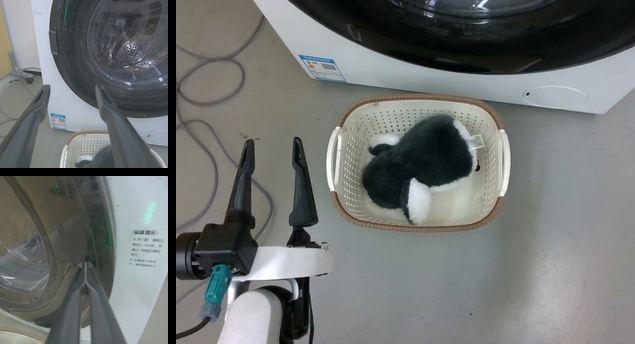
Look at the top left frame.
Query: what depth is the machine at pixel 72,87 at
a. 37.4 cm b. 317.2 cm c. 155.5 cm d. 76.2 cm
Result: a
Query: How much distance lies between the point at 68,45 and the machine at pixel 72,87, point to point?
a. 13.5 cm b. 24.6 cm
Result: a
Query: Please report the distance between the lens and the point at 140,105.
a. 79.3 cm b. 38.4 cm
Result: b
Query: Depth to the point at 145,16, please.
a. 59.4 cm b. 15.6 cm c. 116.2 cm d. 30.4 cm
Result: d
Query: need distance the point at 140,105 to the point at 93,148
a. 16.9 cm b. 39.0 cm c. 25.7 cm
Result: c
